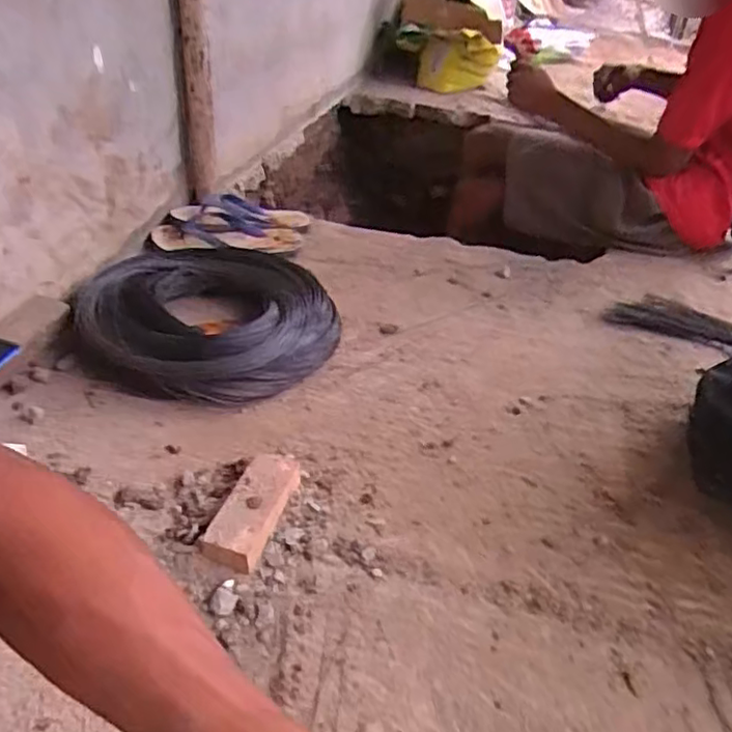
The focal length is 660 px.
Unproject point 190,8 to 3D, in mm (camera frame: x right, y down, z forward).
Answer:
(-245, -497, 921)

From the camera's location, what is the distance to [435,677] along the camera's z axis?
0.61 meters

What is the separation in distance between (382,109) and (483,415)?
122.6 centimetres

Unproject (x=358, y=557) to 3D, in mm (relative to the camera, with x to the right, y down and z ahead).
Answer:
(-8, 204, 706)

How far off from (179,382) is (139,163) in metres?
0.38

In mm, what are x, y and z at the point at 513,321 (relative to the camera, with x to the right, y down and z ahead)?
(238, -71, 1066)

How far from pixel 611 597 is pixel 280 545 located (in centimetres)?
35.1

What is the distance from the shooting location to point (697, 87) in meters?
1.12

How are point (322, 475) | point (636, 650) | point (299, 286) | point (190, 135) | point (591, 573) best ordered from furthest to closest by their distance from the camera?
point (190, 135)
point (299, 286)
point (322, 475)
point (591, 573)
point (636, 650)

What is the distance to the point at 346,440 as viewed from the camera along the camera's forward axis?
835 millimetres

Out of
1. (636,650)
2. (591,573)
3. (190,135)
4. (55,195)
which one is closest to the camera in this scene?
(636,650)

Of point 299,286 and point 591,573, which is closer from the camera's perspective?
point 591,573

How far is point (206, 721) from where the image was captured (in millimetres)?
270

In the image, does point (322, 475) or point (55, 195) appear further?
point (55, 195)

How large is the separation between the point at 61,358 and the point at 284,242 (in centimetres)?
43.6

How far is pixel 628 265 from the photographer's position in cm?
125.3

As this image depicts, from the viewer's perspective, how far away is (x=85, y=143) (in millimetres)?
890

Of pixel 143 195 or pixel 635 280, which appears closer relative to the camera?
pixel 143 195

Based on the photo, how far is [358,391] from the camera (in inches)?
35.52

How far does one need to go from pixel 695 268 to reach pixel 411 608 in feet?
3.04

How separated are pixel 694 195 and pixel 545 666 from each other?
95.1 centimetres

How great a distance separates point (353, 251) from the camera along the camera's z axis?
119.4cm

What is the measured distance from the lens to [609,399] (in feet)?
3.09
